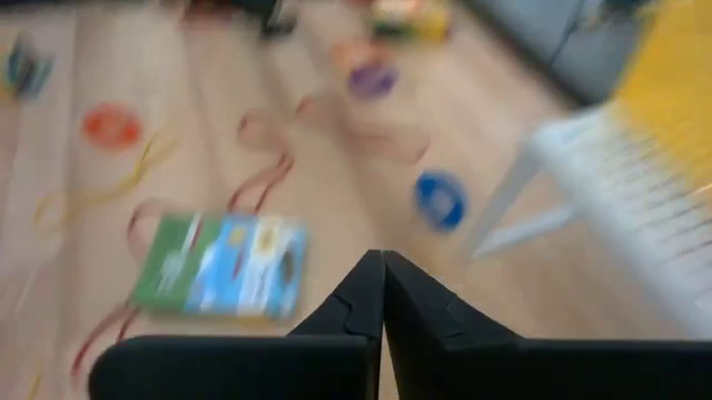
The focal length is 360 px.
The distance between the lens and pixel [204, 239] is 27.2 centimetres.
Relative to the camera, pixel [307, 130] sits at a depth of 37.8 centimetres.
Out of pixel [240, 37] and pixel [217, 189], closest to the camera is pixel [217, 189].
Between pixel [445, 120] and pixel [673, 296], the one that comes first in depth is pixel [673, 296].
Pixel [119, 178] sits 33.6 centimetres from the camera.
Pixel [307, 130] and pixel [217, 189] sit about 11.0 centimetres from each other.
